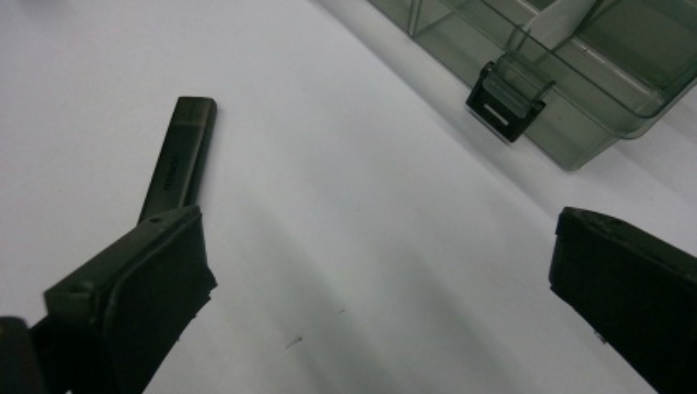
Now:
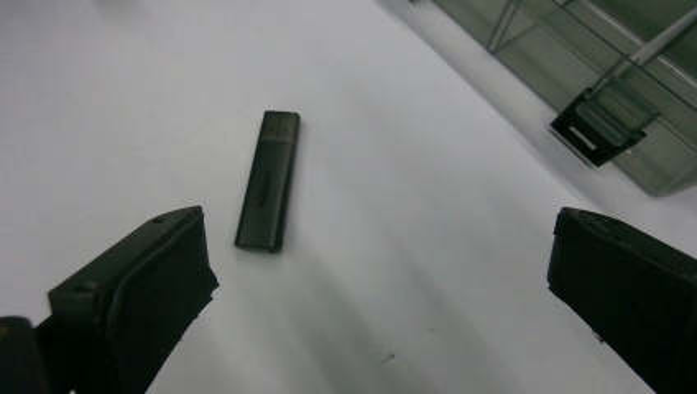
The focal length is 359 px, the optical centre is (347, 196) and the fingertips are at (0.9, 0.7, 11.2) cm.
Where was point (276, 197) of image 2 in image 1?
[183, 180]
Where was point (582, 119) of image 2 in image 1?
[490, 93]
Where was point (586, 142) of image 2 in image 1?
[499, 118]
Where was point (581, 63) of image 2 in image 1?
[483, 38]
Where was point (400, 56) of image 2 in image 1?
[322, 44]
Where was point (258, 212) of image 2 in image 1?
[163, 195]
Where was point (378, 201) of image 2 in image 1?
[294, 184]
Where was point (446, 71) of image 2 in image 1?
[367, 56]
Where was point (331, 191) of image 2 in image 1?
[245, 175]
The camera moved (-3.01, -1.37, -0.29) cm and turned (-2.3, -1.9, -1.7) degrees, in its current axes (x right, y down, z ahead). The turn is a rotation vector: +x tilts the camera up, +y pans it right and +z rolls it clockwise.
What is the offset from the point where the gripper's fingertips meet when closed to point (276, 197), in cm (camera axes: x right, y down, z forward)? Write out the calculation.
Match in image 1: (183, 180)
Lens distortion: small
With the camera's turn undone = (183, 180) rotated by (2.3, 1.9, 1.7) degrees = (197, 161)
Disparity in x = 197 - 276 = -79 px
Pixels from centre = 197 - 347 = -150 px
Depth = (focal length * move right - pixels from centre * move ahead) / disparity = (359 * (-3.01) - (-150) * (-0.29)) / (-79) = (-1080.59 - 43.5) / (-79) = -1124.09 / (-79) = 14.2 cm
Right of the camera = (x - centre x) * depth / focal length = (276 - 347) * 14.2 / 359 = -2.8 cm
Down from the camera = (y - centre y) * depth / focal length = (197 - 196) * 14.2 / 359 = 0.0 cm
From the fingertips = (right, down, depth) - fingertips = (-2.8, 0.0, 14.2) - (0.9, 0.7, 11.2) = (-3.7, -0.7, 3.0) cm
Would closing now pinch that exact spot? no
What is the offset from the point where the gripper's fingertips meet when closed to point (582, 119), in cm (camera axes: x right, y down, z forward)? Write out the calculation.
Match in image 1: (490, 93)
Lens distortion: small
With the camera's turn undone = (490, 93) rotated by (2.3, 1.9, 1.7) degrees = (509, 80)
Disparity in x = 509 - 582 = -73 px
Pixels from centre = 509 - 347 = 162 px
Depth = (focal length * move right - pixels from centre * move ahead) / disparity = (359 * (-3.01) - 162 * (-0.29)) / (-73) = (-1080.59 - (-46.98)) / (-73) = -1033.61 / (-73) = 14.2 cm
Right of the camera = (x - centre x) * depth / focal length = (582 - 347) * 14.2 / 359 = 9.3 cm
Down from the camera = (y - centre y) * depth / focal length = (119 - 196) * 14.2 / 359 = -3.0 cm
From the fingertips = (right, down, depth) - fingertips = (9.3, -3.0, 14.2) - (0.9, 0.7, 11.2) = (8.4, -3.7, 3.0) cm
Would closing now pinch that exact spot? no
